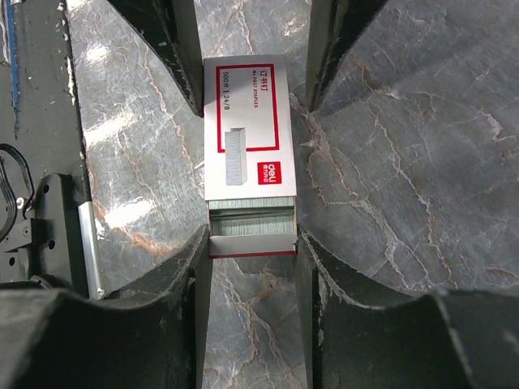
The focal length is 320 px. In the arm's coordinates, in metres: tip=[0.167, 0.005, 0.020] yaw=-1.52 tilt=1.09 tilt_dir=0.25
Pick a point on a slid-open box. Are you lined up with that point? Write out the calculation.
Slid-open box: pixel (249, 182)
Going straight down, the gripper lands at: (253, 233)
Error right in the image: about 0.005 m
Error up in the image: about 0.021 m
Image right, in the arm's axes = (cos(yaw), sin(yaw)) = (cos(-1.52), sin(-1.52)) = (0.051, -0.999)
Image up, in the arm's axes = (-sin(yaw), cos(yaw)) = (0.999, 0.051)
Move = error right * image right + error up * image up = 0.005 * (0.051, -0.999) + 0.021 * (0.999, 0.051) = (0.021, -0.004) m
Goal = tip + move = (0.167, 0.005) + (0.021, -0.004) = (0.188, 0.001) m
Length of the move = sqrt(0.021^2 + (-0.004)^2) = 0.021 m
Lined up (within 0.02 m)? 0.021 >= 0.02, so no
